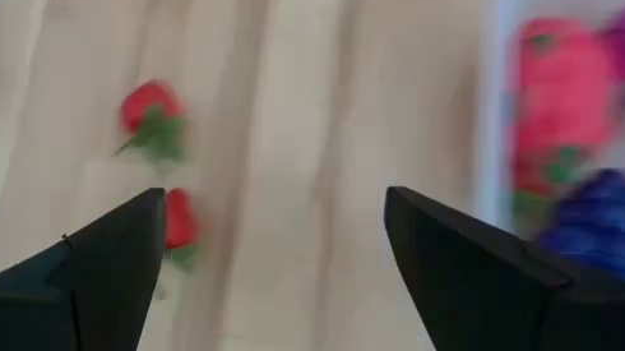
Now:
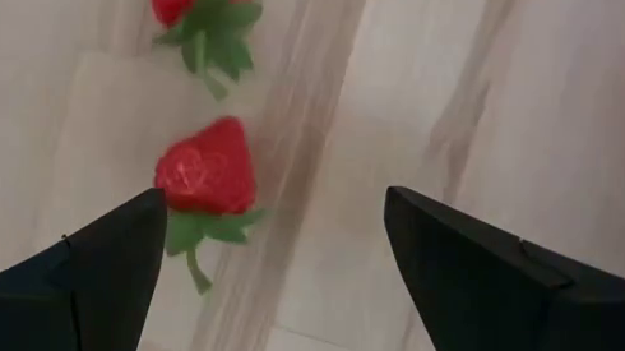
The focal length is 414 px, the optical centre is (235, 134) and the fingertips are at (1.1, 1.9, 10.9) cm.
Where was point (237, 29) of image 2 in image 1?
[177, 134]
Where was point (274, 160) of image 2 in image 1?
[210, 214]
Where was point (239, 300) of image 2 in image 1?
[196, 316]
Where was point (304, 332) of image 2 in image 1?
[247, 340]
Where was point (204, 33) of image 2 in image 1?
[155, 137]
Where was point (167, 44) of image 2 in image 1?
[133, 145]
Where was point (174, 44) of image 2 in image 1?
[137, 145]
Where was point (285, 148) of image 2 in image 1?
[216, 205]
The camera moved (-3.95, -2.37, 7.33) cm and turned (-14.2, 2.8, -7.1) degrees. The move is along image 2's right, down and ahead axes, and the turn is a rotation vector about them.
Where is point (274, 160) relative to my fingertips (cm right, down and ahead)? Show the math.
In image 1: (210, 214)
Lens distortion: small
With the camera's turn undone = (210, 214) rotated by (14.2, -2.8, 7.1) degrees = (187, 106)
Shift in x = 187 - 274 = -87 px
Pixels from centre = 187 - 235 = -48 px
Depth = (focal length * move right - pixels from centre * move ahead) / shift = (414 * (-3.95) - (-48) * 7.33) / (-87) = (-1635.3 - (-351.84)) / (-87) = -1283.46 / (-87) = 14.8 cm
Right of the camera = (x - centre x) * depth / focal length = (274 - 235) * 14.8 / 414 = 1.4 cm
Down from the camera = (y - centre y) * depth / focal length = (160 - 134) * 14.8 / 414 = 0.9 cm
Offset = (right, down, depth) - fingertips = (1.4, 0.9, 14.8) - (1.1, 1.9, 10.9) = (0.3, -1.0, 3.9) cm
Between the fingers? no
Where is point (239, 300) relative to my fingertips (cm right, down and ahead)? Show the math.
In image 1: (196, 316)
Lens distortion: small
With the camera's turn undone = (196, 316) rotated by (14.2, -2.8, 7.1) degrees = (164, 198)
Shift in y = 198 - 300 = -102 px
Pixels from centre = 198 - 134 = 64 px
Depth = (focal length * move down - pixels from centre * move ahead) / shift = (414 * (-2.37) - 64 * 7.33) / (-102) = (-981.18 - 469.12) / (-102) = -1450.3 / (-102) = 14.2 cm
Right of the camera = (x - centre x) * depth / focal length = (239 - 235) * 14.2 / 414 = 0.1 cm
Down from the camera = (y - centre y) * depth / focal length = (300 - 134) * 14.2 / 414 = 5.7 cm
Offset = (right, down, depth) - fingertips = (0.1, 5.7, 14.2) - (1.1, 1.9, 10.9) = (-1.0, 3.8, 3.3) cm
Between the fingers? no
